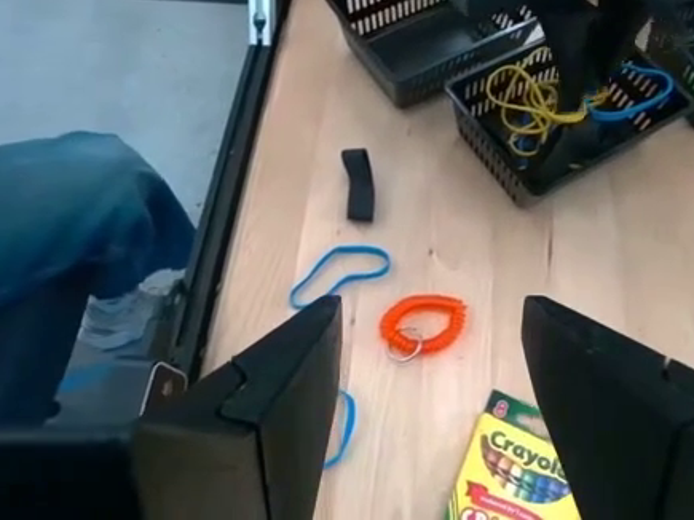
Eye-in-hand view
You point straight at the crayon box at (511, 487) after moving 6 cm to the right and 19 cm down.
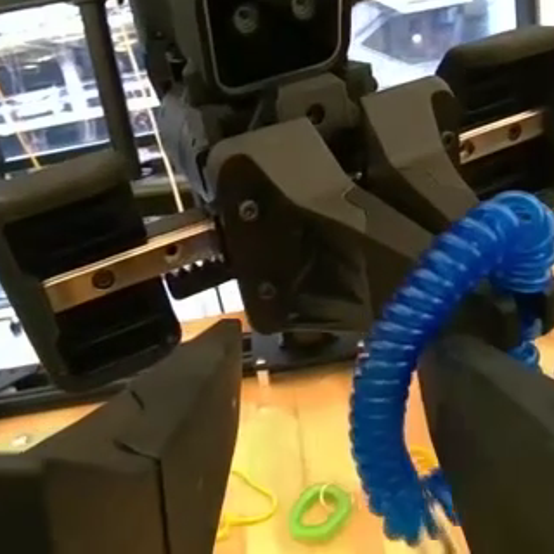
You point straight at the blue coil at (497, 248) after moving 3 cm to the right and 2 cm up.
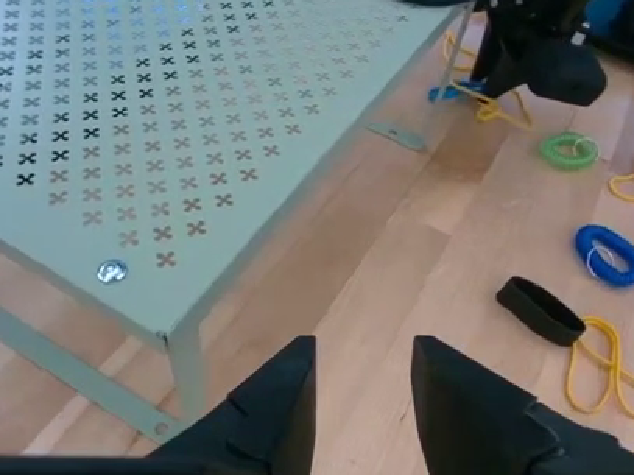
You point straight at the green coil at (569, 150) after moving 22 cm to the right and 0 cm up.
